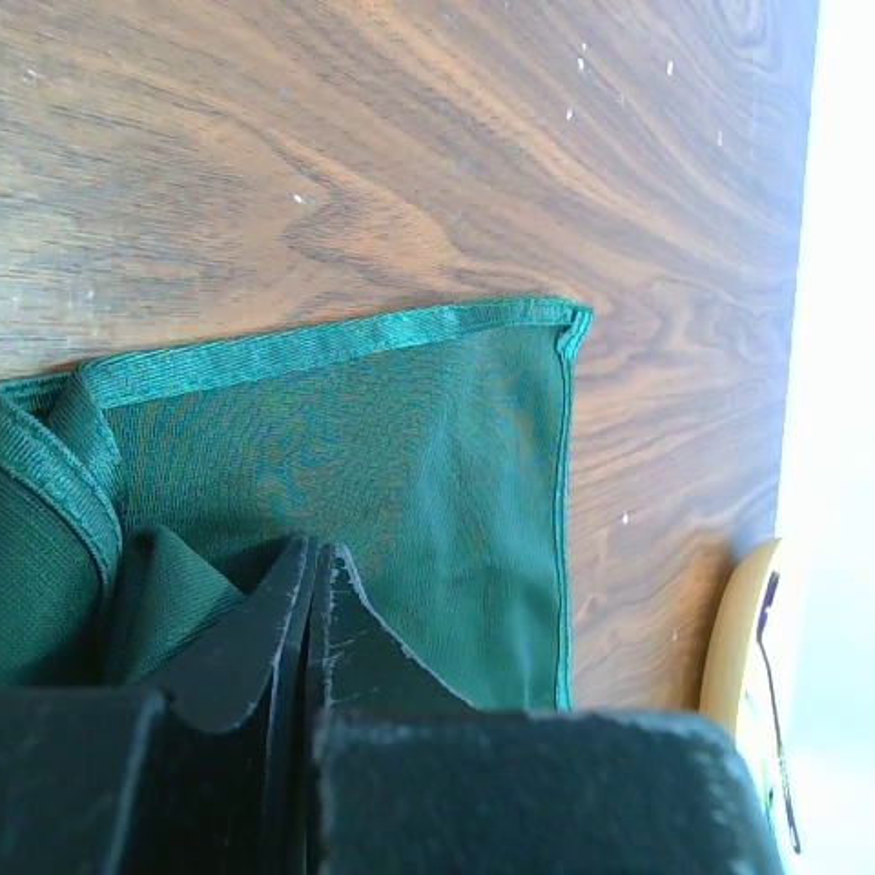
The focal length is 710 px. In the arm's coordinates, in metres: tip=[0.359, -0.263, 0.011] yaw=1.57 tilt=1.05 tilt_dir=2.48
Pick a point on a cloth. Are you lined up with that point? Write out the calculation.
Cloth: at (144, 482)
Where the gripper would land, going straight down: (295, 555)
Gap right in the image ≈ -0.037 m
Gap up in the image ≈ 0.020 m
Image right, in the arm's axes = (cos(yaw), sin(yaw)) = (cos(1.57), sin(1.57)) = (0.001, 1.000)
Image up, in the arm's axes = (-sin(yaw), cos(yaw)) = (-1.000, 0.001)
Move = gap right × image right + gap up × image up = -0.037 × (0.001, 1.000) + 0.020 × (-1.000, 0.001) = (-0.020, -0.037) m
Target = tip + move = (0.359, -0.263) + (-0.020, -0.037) = (0.339, -0.300) m
Distance to move = √((-0.020)² + (-0.037)²) = 0.042 m
Lined up (within 0.02 m)? 0.042 ≥ 0.02, so no
